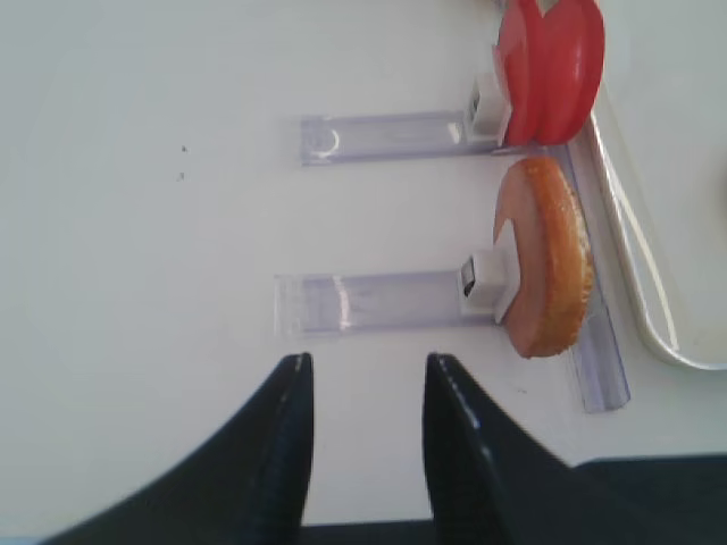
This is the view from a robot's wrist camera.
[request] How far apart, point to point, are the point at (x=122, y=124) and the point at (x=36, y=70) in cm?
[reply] 8.3 centimeters
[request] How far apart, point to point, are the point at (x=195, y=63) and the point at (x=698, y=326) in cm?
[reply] 36.5 centimeters
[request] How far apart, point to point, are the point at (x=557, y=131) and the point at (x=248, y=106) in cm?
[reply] 20.4 centimeters
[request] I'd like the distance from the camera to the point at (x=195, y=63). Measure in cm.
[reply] 40.1 centimeters
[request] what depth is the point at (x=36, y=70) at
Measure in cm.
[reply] 40.0 centimeters
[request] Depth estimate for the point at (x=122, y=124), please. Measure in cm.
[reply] 38.0 centimeters
